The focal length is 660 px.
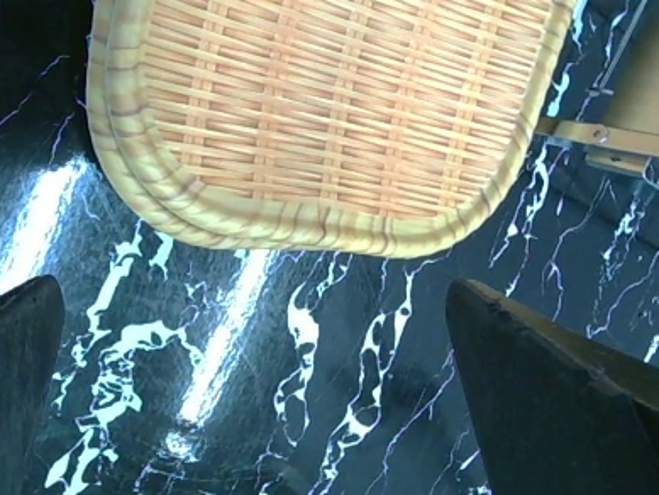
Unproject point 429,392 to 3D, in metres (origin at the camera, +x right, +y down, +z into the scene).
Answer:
(0.057, 0.083, 0.393)

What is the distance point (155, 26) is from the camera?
0.206 meters

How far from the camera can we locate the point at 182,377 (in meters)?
0.296

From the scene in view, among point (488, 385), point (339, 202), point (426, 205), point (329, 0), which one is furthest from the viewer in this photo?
point (426, 205)

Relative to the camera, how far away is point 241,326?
30.6cm

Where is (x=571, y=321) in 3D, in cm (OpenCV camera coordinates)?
(15.7, 4.7, 45.0)

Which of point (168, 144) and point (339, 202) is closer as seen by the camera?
point (168, 144)

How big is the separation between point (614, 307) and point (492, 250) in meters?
0.139

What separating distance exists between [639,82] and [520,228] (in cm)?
10.9

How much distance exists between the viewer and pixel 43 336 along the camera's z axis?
0.129 metres

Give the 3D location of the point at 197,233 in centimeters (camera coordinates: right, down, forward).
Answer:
(-5.0, -0.5, 24.6)

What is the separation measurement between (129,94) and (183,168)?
35mm

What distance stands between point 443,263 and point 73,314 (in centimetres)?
19.6

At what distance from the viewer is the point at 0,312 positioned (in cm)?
11.0

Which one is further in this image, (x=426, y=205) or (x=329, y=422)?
(x=329, y=422)

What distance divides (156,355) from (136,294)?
1.24 inches

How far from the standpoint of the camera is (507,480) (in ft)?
0.390

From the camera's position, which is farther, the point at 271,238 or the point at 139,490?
the point at 139,490

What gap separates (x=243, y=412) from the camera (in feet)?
1.057

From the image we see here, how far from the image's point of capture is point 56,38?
0.727ft

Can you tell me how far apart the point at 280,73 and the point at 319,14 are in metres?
0.028

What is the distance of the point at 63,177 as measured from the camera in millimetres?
239

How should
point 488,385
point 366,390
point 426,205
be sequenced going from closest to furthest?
point 488,385 < point 426,205 < point 366,390
